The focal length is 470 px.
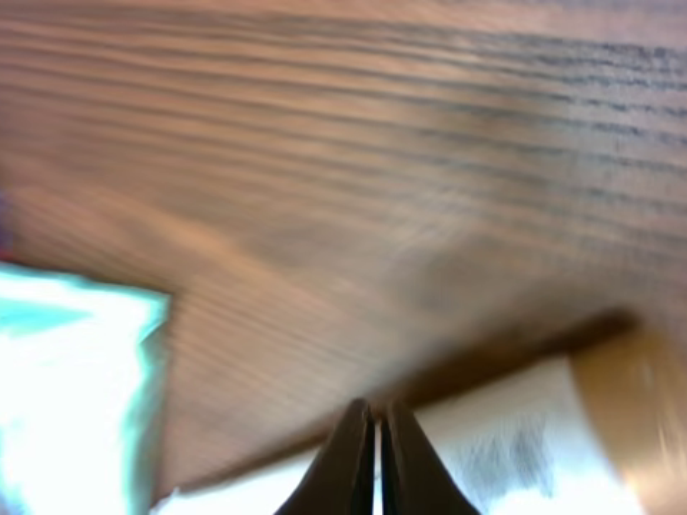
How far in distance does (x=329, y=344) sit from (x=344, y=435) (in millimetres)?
94

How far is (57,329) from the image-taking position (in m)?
0.178

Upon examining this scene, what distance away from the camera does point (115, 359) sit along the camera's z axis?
174mm

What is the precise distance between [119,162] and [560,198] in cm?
15.9

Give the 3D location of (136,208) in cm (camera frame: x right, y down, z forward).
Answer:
(-7.9, -1.9, 18.4)

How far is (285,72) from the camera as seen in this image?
0.155m

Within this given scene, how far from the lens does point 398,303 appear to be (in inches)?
6.24

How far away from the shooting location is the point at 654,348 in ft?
0.444

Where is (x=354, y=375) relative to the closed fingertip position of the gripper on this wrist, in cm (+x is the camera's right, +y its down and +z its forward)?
(-0.2, 0.8, 7.4)

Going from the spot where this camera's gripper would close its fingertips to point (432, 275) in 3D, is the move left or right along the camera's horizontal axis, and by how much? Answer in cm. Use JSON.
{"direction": "right", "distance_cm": 2.4}

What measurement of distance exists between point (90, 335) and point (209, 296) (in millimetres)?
44

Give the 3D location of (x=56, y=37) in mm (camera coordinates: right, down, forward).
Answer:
(-108, -83, 181)

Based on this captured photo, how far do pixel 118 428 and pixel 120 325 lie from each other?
4.4 centimetres

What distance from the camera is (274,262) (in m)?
0.170

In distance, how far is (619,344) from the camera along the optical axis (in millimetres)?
138

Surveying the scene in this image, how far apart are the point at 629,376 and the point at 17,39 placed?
25.0 cm

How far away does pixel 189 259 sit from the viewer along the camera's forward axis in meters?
0.181

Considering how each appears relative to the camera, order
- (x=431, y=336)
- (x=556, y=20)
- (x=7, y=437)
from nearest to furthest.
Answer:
(x=556, y=20) → (x=431, y=336) → (x=7, y=437)

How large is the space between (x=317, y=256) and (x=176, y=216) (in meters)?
0.057

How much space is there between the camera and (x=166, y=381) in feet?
0.644

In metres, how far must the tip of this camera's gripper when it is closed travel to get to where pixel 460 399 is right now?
0.070

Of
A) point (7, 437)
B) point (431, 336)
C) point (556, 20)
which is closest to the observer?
point (556, 20)

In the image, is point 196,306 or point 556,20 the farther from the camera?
point 196,306

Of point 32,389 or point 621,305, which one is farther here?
point 32,389

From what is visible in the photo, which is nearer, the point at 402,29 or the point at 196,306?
the point at 402,29

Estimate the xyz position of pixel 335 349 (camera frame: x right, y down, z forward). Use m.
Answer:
(-0.003, 0.033, 0.169)

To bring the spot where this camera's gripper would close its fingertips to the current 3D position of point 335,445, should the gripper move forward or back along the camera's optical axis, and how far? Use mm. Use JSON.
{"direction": "back", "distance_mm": 22}
